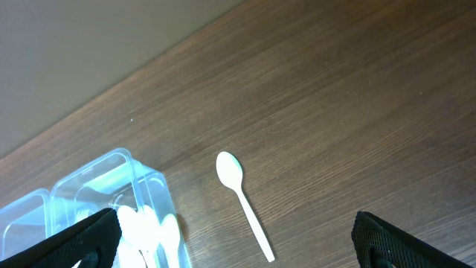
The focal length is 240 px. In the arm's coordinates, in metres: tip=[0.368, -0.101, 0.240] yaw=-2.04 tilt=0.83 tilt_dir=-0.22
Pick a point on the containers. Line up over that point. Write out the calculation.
Containers: pixel (154, 195)
Where the gripper would land: (284, 225)
Error right in the picture ~ -0.204 m
Error up in the picture ~ 0.044 m
Picture right, in the arm's axes = (cos(yaw), sin(yaw)) = (cos(-2.04), sin(-2.04)) = (-0.452, -0.892)
Picture up, in the arm's axes = (-sin(yaw), cos(yaw)) = (0.892, -0.452)
Move = error right * picture right + error up * picture up = -0.204 * (-0.452, -0.892) + 0.044 * (0.892, -0.452) = (0.131, 0.162) m
New position = tip + move = (0.368, -0.101) + (0.131, 0.162) = (0.499, 0.061) m
Length of the move = sqrt(0.131**2 + 0.162**2) = 0.208 m
Lined up before the move (within 0.02 m)? 0.208 >= 0.02, so no
